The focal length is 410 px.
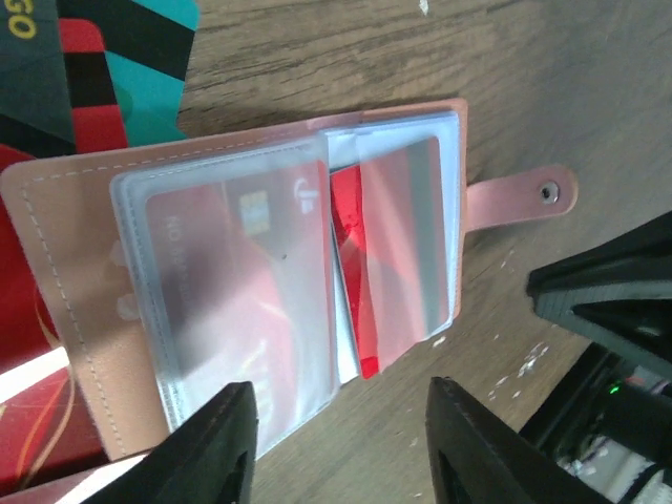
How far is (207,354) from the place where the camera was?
0.106 meters

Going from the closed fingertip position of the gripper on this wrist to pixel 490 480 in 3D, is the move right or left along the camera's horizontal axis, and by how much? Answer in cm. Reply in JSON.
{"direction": "right", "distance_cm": 2.2}

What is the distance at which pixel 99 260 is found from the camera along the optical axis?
0.300ft

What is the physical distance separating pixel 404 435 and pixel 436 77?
175 mm

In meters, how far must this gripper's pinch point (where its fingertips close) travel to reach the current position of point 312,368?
0.041

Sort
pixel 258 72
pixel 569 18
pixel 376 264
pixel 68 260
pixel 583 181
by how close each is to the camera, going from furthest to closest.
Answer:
pixel 583 181 > pixel 569 18 > pixel 376 264 > pixel 258 72 > pixel 68 260

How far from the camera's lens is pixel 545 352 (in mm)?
316

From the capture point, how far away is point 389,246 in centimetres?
15.1

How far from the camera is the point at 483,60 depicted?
175 millimetres

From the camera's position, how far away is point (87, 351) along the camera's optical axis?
0.314 ft

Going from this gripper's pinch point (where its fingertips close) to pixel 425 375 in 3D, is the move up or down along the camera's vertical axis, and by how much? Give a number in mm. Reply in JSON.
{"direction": "down", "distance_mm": 28}

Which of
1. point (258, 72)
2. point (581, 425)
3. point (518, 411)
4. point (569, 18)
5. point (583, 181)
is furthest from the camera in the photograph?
point (581, 425)

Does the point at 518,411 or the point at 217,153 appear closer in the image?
the point at 217,153

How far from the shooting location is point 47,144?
0.286ft

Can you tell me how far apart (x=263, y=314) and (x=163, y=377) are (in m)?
0.030

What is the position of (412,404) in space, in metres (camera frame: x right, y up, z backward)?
(0.037, -0.078, -0.214)

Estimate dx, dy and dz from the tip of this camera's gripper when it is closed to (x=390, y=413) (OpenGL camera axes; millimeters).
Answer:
(24, -43, -108)

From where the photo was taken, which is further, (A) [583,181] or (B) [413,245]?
(A) [583,181]

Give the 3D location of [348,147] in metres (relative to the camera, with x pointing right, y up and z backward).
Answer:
(0.002, 0.034, -0.130)

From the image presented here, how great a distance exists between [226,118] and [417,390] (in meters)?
0.163

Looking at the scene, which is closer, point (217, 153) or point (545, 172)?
point (217, 153)

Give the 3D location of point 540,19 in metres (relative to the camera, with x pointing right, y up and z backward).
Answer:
(0.095, 0.112, -0.193)

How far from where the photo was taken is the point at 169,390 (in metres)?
0.101

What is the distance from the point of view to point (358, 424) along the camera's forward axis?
0.189 m

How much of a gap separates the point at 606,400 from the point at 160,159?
18.31 inches

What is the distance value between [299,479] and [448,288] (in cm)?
10.5

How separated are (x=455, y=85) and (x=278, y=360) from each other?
5.05 inches
